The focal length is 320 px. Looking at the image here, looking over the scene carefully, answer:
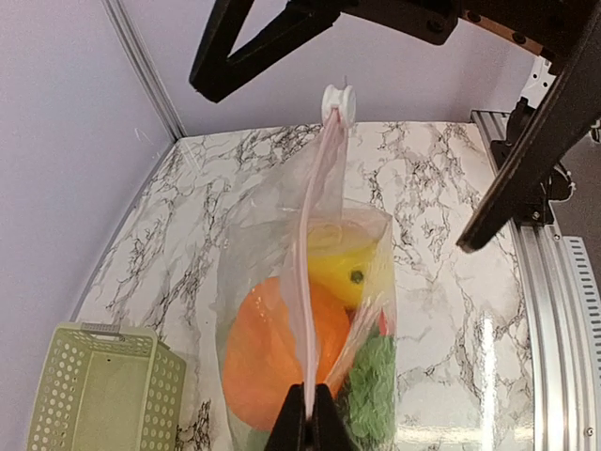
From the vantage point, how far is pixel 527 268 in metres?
0.356

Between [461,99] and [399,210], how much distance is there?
32.9 cm

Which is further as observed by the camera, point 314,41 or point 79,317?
point 314,41

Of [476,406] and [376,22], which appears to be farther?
[476,406]

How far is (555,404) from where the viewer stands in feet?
0.803

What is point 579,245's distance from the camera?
0.351 meters

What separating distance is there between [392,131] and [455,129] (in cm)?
13.1

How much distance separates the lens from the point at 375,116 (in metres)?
0.651

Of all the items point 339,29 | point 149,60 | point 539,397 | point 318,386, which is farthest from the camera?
point 149,60

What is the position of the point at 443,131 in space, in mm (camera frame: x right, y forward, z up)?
(270, 563, 199)

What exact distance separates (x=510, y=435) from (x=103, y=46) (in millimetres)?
934

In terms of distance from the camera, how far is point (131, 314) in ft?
1.449

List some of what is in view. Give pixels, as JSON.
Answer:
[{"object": "fake food", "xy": [269, 362]}, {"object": "white slider", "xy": [335, 101]}]

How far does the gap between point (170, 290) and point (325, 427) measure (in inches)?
17.61

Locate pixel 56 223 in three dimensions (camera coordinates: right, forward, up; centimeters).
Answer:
(-45.7, 45.7, 1.7)

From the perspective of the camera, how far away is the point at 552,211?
1.303 feet

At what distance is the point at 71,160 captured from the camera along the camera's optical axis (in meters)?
0.481

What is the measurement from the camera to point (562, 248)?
35.7 centimetres
